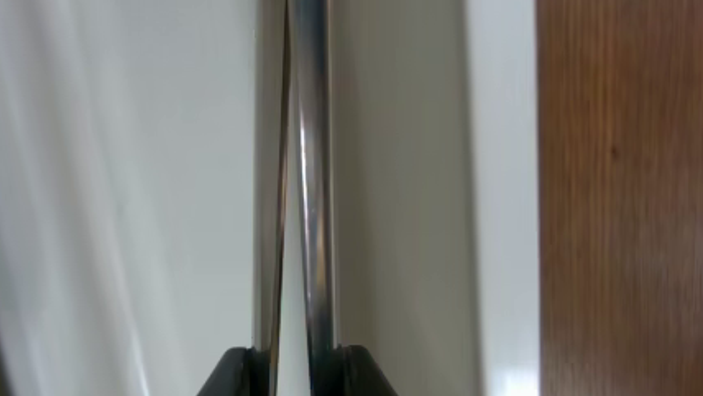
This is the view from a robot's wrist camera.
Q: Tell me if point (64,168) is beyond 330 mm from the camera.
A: no
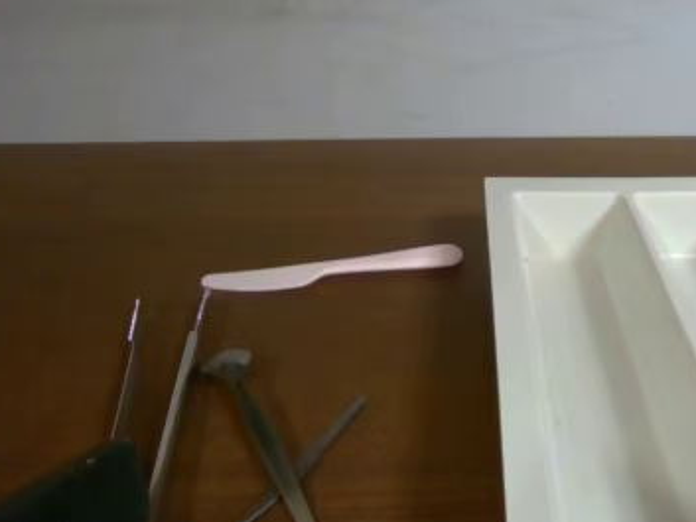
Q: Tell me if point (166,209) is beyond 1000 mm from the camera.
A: no
